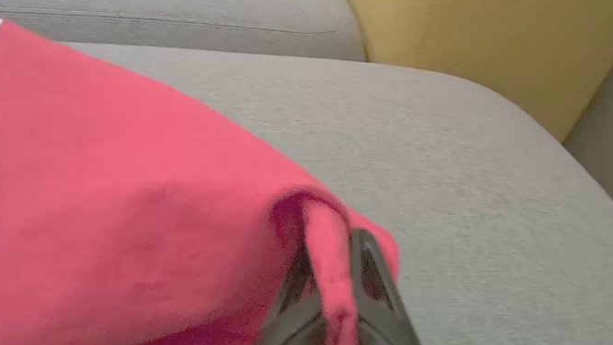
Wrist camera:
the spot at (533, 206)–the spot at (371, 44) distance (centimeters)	37.3
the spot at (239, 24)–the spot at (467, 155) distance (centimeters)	31.1
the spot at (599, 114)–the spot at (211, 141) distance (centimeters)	63.8
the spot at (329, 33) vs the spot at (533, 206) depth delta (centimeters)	26.9
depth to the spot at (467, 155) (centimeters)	31.2
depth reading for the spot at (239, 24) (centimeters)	51.3
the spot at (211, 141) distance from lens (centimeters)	12.3
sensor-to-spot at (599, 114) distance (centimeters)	59.5
